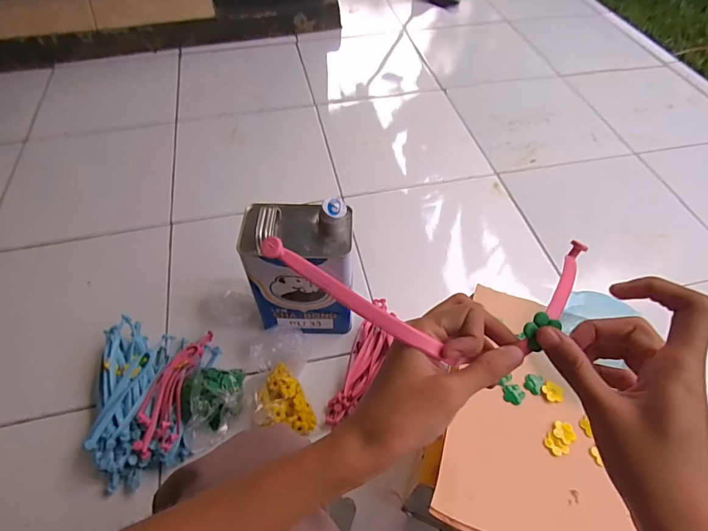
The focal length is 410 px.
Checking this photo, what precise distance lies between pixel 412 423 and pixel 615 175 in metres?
1.031

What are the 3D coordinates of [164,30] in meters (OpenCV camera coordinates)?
(-0.601, -0.743, 1.310)

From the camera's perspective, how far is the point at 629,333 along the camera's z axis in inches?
9.73

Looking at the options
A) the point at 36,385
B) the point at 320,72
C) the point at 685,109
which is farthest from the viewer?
the point at 320,72

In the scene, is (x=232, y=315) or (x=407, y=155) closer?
(x=232, y=315)

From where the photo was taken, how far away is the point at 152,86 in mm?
1247

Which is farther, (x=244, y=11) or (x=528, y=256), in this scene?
(x=244, y=11)

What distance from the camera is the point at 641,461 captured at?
0.194m

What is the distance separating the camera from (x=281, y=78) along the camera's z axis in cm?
138.5

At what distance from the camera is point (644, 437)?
7.74 inches

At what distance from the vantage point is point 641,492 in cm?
19.3

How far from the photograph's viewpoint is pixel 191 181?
1.014m

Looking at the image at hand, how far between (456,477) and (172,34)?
147.2 centimetres

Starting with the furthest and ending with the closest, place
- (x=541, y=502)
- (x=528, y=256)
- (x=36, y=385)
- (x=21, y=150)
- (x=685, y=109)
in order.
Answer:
(x=685, y=109), (x=21, y=150), (x=528, y=256), (x=36, y=385), (x=541, y=502)

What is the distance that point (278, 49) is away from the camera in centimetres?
134.6

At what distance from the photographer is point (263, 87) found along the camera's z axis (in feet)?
4.546

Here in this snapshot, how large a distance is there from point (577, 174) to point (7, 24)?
1639 mm

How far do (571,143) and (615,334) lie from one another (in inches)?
39.37

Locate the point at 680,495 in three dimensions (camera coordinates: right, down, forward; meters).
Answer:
(0.147, 0.103, 0.186)

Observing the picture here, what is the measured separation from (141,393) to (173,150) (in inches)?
25.99

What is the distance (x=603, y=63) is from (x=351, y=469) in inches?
72.08

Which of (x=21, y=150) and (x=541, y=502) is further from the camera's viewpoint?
(x=21, y=150)

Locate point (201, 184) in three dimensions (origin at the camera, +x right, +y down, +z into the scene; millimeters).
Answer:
(-375, -198, 1016)
